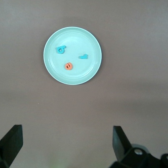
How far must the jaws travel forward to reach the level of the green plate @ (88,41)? 38.3 cm
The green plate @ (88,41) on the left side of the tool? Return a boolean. False
